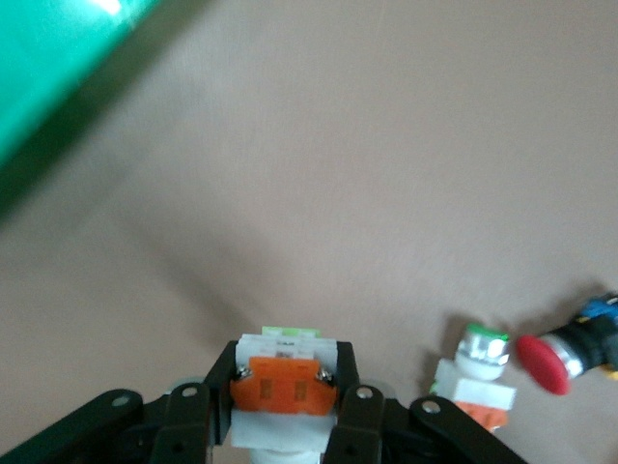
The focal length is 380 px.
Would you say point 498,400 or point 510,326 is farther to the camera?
point 510,326

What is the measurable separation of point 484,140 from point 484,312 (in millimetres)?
112

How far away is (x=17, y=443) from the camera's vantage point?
23.3 centimetres

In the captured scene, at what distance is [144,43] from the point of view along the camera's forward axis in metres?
0.217

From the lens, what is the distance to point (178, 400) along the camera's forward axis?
111 millimetres

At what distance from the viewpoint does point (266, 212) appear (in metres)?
0.231

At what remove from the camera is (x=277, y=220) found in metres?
0.232

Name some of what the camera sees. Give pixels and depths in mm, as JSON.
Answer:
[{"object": "orange-block button", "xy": [284, 382], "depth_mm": 126}]

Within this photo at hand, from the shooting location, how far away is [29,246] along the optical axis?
224 mm

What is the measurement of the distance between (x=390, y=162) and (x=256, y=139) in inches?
3.30

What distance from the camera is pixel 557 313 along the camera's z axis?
25.0cm

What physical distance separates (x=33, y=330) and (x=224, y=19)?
0.221 m

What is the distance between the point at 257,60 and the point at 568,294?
0.252 metres

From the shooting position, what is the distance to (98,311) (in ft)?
0.754

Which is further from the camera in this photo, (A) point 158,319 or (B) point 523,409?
(B) point 523,409

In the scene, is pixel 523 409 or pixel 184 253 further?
pixel 523 409

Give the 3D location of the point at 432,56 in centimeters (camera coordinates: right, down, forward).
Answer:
(7.4, -11.0, 22.9)

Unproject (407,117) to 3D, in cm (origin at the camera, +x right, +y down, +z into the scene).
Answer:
(5.9, -7.3, 23.1)
